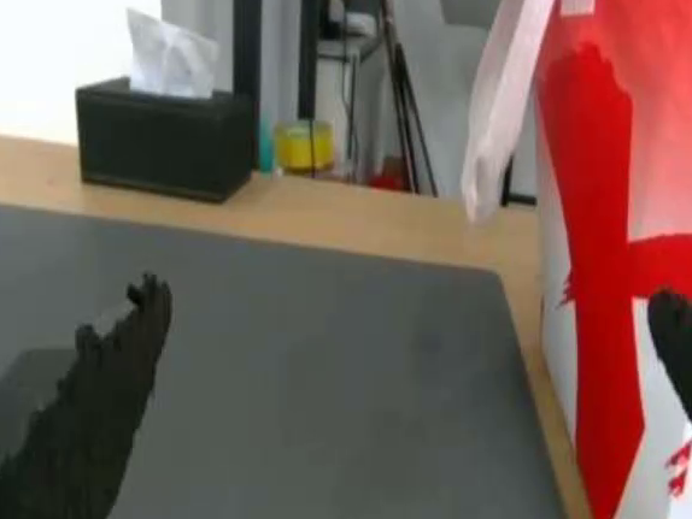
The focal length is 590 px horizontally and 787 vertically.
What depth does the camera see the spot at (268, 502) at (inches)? 14in
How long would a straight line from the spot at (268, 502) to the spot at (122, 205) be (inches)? 19in
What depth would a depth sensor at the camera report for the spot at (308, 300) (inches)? 23in
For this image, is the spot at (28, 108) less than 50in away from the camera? yes
